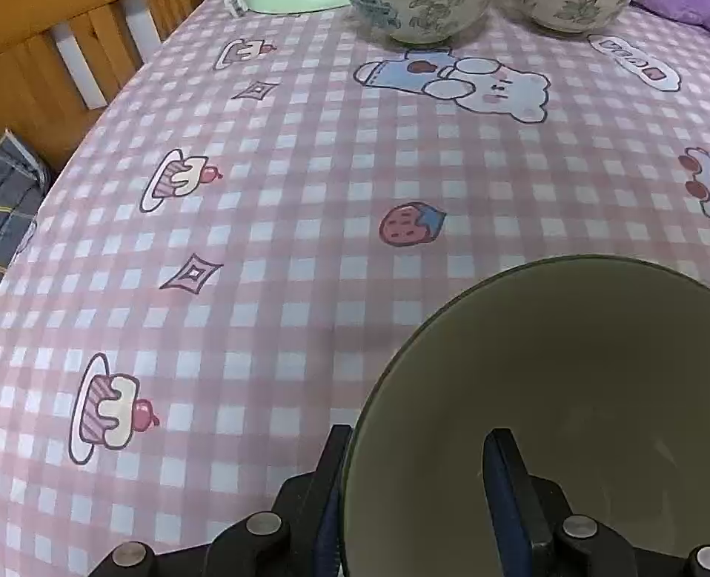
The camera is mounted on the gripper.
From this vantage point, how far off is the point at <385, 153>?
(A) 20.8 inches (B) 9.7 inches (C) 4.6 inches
B
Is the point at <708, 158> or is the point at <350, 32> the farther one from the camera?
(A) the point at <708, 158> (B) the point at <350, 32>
B
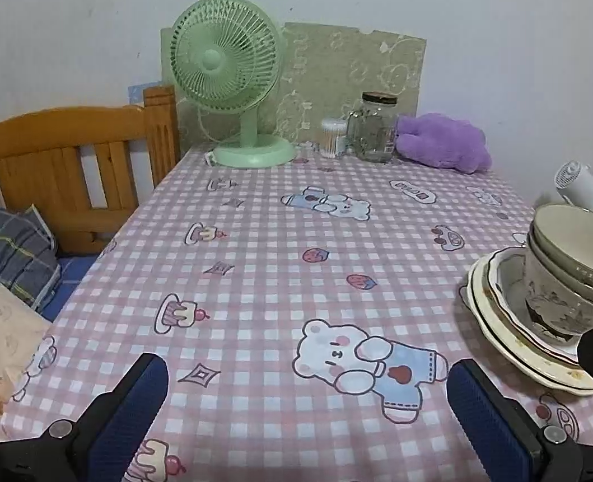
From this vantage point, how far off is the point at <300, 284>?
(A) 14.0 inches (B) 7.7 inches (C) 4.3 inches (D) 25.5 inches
A
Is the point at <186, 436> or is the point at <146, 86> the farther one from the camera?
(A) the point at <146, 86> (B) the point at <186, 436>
A
